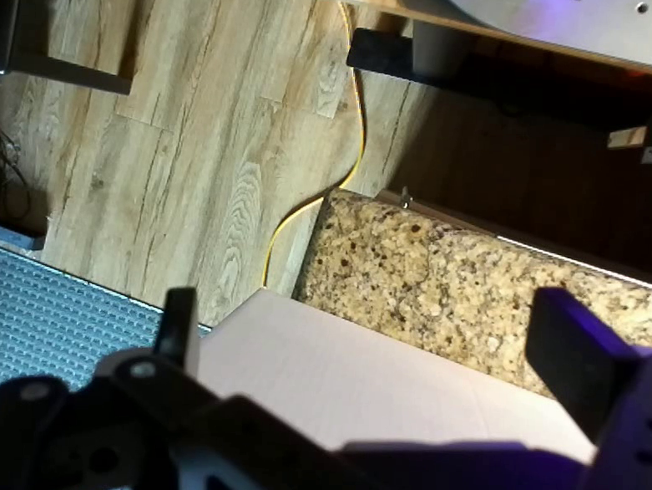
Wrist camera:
Relative to the camera, pixel (510, 369) sits at a depth of 0.55 meters.
Relative to the camera, pixel (500, 292) sits at a depth of 0.54 meters.
Between pixel (396, 53) and pixel (209, 221), the nearer to the camera turns out to be pixel (396, 53).
Looking through the camera, pixel (167, 148) is about 1.47 meters away.
The estimated distance from pixel (510, 369) to pixel (209, 221) is 1.04 meters.
